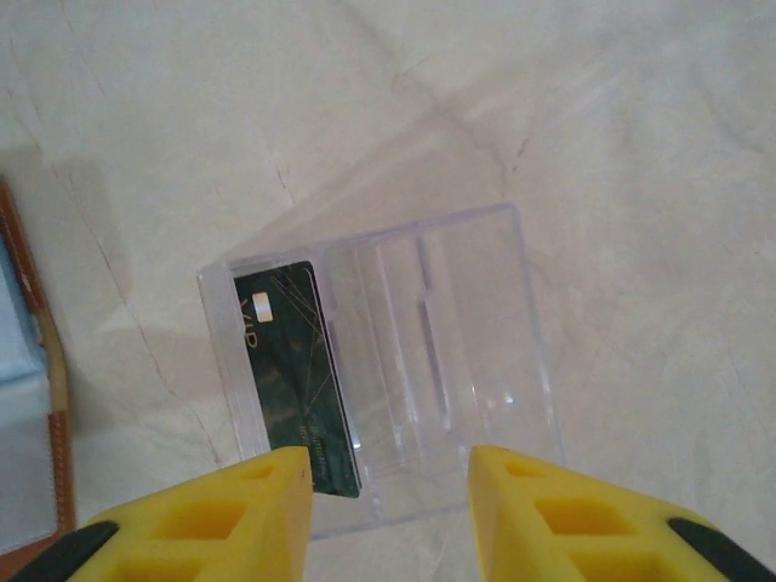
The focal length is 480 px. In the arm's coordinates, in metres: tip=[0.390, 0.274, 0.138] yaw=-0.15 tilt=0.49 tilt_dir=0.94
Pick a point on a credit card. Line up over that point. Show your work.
Credit card: at (286, 338)
Going straight down, the gripper lands at: (336, 385)
Offset right in the picture: about -0.017 m
Offset up in the picture: about 0.017 m
Picture right, in the arm's axes = (cos(yaw), sin(yaw)) = (cos(-0.15), sin(-0.15)) = (0.989, -0.149)
Picture up, in the arm's axes = (-sin(yaw), cos(yaw)) = (0.149, 0.989)
Move = offset right * picture right + offset up * picture up = -0.017 * (0.989, -0.149) + 0.017 * (0.149, 0.989) = (-0.014, 0.019) m
New position = tip + move = (0.390, 0.274) + (-0.014, 0.019) = (0.376, 0.293) m
Length of the move = sqrt((-0.014)^2 + 0.019^2) = 0.024 m
Lined up before the move (within 0.02 m)? 0.024 >= 0.02, so no
